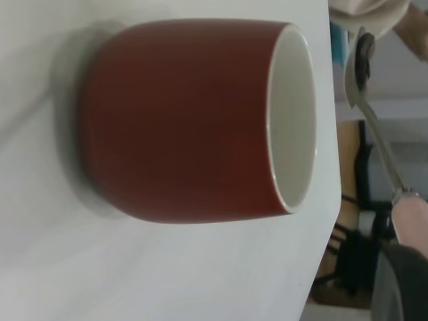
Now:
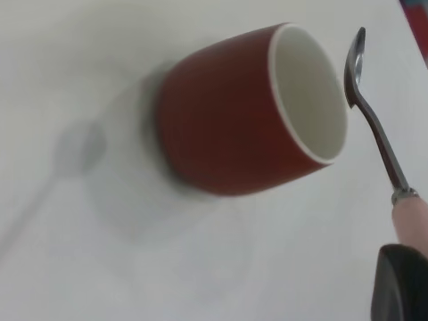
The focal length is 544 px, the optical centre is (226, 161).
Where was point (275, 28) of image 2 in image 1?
[282, 26]
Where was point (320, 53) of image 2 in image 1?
[309, 77]
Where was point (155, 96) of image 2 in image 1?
[86, 61]
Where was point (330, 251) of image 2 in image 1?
[221, 302]
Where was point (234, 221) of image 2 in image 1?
[135, 249]
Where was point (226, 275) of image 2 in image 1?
[107, 319]
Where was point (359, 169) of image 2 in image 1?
hidden
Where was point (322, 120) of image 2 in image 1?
[291, 158]
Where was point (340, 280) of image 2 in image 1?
out of view
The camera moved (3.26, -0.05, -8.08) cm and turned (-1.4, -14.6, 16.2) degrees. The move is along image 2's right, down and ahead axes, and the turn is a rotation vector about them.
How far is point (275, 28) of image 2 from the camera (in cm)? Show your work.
In image 1: (282, 26)
Lens distortion: small
With the camera's turn undone = (282, 26) rotated by (1.4, 14.6, -16.2) degrees = (382, -27)
Shift in x = 382 − 275 = 107 px
Pixels from centre = 382 − 226 = 156 px
Depth = (focal length × move right − pixels from centre × move ahead) / shift = (544 × 3.26 − 156 × (-8.08)) / 107 = (1773.44 − (-1260.48)) / 107 = 3033.92 / 107 = 28.4 cm
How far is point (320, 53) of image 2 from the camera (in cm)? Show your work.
In image 1: (309, 77)
Lens distortion: small
With the camera's turn undone = (309, 77) rotated by (1.4, 14.6, -16.2) degrees = (427, 15)
Shift in x = 427 − 320 = 107 px
Pixels from centre = 427 − 226 = 201 px
Depth = (focal length × move right − pixels from centre × move ahead) / shift = (544 × 3.26 − 201 × (-8.08)) / 107 = (1773.44 − (-1624.08)) / 107 = 3397.52 / 107 = 31.8 cm
